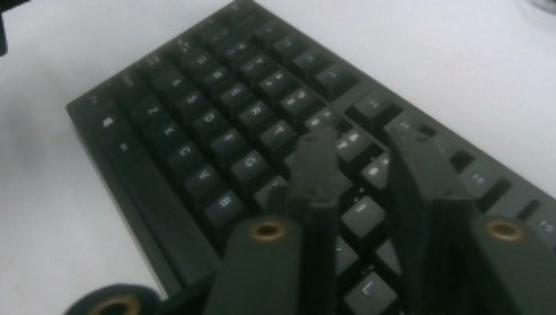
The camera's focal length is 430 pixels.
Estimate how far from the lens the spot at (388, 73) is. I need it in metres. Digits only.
0.230
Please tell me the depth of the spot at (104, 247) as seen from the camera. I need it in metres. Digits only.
0.206
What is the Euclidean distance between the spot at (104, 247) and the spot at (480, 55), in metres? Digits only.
0.214
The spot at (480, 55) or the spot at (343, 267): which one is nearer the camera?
spot at (343, 267)
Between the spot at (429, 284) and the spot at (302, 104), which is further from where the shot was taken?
spot at (302, 104)
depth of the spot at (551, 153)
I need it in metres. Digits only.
0.177
